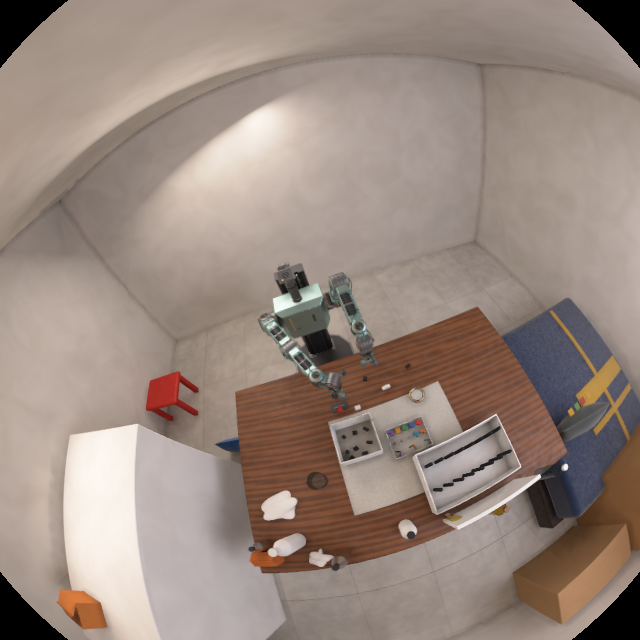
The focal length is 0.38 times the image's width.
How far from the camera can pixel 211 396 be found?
2.515 metres

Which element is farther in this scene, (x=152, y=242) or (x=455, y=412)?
(x=152, y=242)

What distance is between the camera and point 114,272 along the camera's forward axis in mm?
2176

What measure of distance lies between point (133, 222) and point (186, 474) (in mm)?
2369

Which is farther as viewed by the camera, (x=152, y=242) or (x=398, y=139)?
(x=152, y=242)

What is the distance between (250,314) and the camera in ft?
10.518

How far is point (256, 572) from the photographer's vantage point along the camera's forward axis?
1081 mm

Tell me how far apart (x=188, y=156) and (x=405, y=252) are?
2.778 m

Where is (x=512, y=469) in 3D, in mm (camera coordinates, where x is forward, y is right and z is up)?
(827, 1002, -778)

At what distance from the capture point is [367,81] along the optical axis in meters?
1.448

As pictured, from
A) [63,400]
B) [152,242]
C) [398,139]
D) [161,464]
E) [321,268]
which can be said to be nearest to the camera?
[161,464]

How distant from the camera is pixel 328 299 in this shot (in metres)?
1.576

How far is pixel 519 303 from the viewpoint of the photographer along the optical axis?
2.267 m

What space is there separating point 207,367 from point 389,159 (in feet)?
10.405

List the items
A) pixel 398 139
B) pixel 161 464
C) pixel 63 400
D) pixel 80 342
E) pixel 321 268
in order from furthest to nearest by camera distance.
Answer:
pixel 321 268 > pixel 398 139 > pixel 80 342 > pixel 63 400 > pixel 161 464

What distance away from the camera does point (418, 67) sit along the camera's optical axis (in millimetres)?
1325

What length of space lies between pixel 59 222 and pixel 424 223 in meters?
4.255

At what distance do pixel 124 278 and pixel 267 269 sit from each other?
1.823m

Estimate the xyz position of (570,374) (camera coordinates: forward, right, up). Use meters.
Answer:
(1.178, 1.982, -0.431)

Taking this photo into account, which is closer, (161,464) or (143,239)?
(161,464)

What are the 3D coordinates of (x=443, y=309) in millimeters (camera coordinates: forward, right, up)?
(2517, 1386, 118)

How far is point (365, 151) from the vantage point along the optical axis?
1.998m

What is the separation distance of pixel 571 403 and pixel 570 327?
76.0 cm
